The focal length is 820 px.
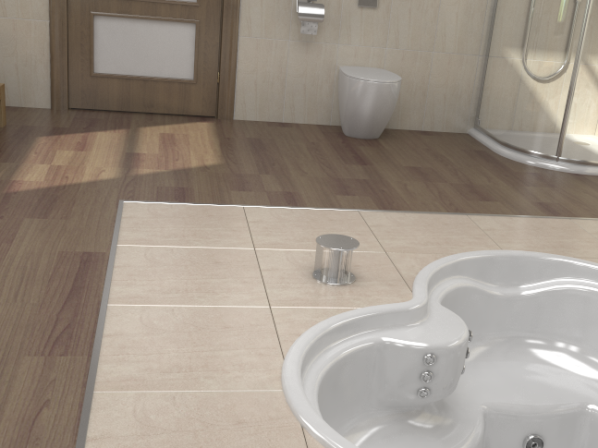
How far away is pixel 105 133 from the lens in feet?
14.6

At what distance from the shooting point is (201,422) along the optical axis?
192cm

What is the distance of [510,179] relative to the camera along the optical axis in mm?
4304

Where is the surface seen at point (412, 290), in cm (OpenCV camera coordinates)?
(38, 22, 275)

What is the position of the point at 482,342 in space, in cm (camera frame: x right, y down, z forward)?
(72, 46, 317)

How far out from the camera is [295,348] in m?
2.26

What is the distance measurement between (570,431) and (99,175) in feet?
7.40

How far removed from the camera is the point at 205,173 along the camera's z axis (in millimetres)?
3904

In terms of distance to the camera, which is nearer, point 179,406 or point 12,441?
point 12,441

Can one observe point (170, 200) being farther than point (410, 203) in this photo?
No

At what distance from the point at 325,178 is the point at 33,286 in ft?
5.84

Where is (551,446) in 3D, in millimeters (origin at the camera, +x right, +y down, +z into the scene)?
(912, 805, 2910)

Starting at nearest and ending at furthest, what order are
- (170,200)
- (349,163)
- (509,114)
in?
(170,200), (349,163), (509,114)

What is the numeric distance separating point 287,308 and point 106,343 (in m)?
0.58

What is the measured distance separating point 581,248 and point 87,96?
301cm

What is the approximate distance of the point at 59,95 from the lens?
4.87 metres

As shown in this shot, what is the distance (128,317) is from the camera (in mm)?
2403

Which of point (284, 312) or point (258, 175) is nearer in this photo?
point (284, 312)

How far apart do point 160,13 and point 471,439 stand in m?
3.21

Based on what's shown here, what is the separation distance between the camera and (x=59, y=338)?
7.38 feet

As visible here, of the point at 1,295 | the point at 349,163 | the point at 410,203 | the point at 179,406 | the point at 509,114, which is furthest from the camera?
the point at 509,114

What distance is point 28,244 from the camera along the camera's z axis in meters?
2.87

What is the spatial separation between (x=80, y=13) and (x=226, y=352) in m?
3.13
